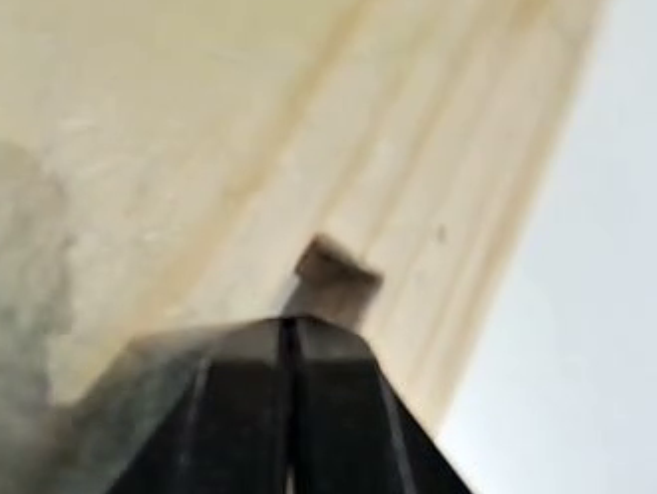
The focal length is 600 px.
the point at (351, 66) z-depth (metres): 0.123
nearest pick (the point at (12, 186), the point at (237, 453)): point at (237, 453)
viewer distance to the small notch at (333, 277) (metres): 0.114
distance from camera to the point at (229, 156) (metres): 0.107
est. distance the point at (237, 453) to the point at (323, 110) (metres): 0.073
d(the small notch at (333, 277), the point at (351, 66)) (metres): 0.041
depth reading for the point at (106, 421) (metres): 0.084
